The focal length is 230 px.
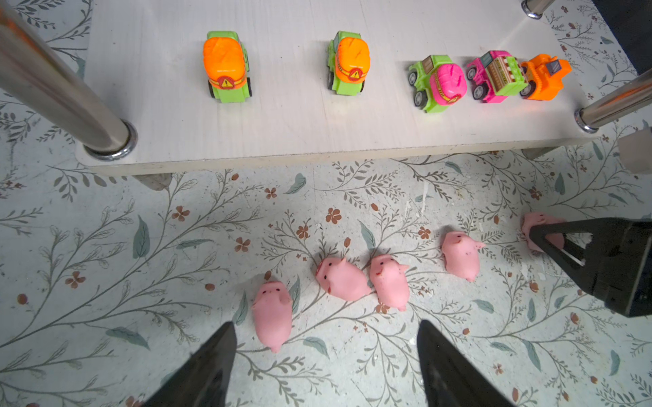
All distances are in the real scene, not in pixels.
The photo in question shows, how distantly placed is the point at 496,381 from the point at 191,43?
40.4 centimetres

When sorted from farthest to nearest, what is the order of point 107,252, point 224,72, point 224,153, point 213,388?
point 107,252, point 224,153, point 224,72, point 213,388

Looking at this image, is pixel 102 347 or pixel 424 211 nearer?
pixel 102 347

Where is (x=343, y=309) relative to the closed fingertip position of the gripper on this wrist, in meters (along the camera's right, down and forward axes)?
(0.017, 0.043, 0.123)

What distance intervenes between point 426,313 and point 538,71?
264 millimetres

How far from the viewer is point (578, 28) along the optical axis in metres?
0.436

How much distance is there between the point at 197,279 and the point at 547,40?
479 mm

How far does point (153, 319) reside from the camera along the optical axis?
186 millimetres

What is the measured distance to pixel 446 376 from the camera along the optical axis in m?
0.072

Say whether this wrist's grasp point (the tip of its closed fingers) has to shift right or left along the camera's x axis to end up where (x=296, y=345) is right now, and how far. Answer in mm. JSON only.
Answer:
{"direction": "left", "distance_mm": 25}

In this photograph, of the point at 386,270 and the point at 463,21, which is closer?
the point at 386,270

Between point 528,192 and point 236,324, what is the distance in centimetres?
37.7

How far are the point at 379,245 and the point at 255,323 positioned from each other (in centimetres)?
13.6

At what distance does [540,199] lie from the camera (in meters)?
0.302

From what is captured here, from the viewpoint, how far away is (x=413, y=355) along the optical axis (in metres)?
0.218

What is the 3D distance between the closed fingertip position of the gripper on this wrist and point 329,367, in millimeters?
137

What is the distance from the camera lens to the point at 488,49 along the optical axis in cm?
26.2

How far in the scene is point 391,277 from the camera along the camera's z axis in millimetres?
207

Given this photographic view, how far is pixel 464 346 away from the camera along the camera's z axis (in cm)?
23.0

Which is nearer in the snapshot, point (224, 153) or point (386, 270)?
point (224, 153)

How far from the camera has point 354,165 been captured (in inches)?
10.32

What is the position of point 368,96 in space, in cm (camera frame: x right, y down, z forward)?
(3.9, -9.2, 20.9)

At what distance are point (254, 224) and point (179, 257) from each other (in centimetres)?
6.8

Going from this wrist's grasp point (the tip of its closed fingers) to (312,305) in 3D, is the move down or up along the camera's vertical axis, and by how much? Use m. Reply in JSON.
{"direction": "down", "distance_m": 0.038}

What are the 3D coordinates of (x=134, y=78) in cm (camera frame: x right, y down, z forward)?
(-14.3, -8.8, 17.0)

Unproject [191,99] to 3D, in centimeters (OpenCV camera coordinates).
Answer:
(-10.3, -7.4, 17.4)

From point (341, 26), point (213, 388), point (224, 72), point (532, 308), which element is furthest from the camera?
point (532, 308)
